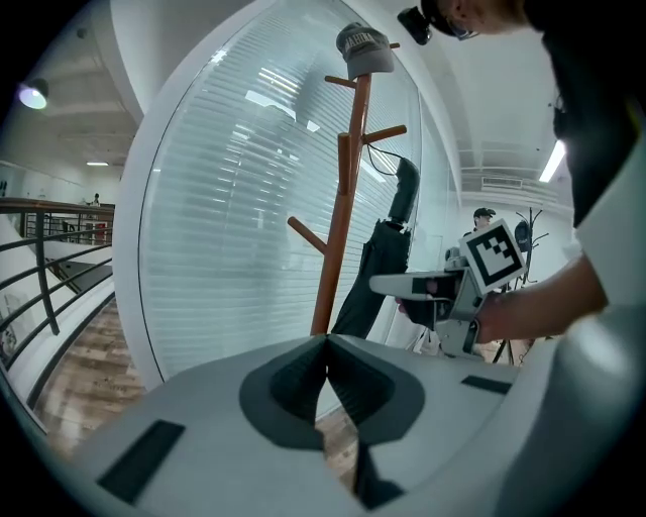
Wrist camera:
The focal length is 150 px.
Input: Estimate the camera's range to the thin strap located at <374, 153>.
(1) 49.1 cm
(2) 216.7 cm
(3) 103.2 cm
Output: 1
Input: Estimate the camera's range to pixel <438, 219>.
(1) 25.9 cm
(2) 118.9 cm
(3) 71.5 cm
(4) 43.0 cm
Output: 2
Input: Estimate the camera's range to pixel <187, 250>.
(1) 13.5 cm
(2) 22.6 cm
Output: 2
Input: Estimate the camera's range to pixel <359, 133>.
(1) 14.4 cm
(2) 36.3 cm
(3) 22.9 cm
Output: 3
Input: Estimate the camera's range to pixel <346, 134>.
(1) 15.1 cm
(2) 25.2 cm
(3) 9.1 cm
Output: 1
Input: Estimate the camera's range to pixel <439, 173>.
(1) 109.8 cm
(2) 231.5 cm
Output: 1
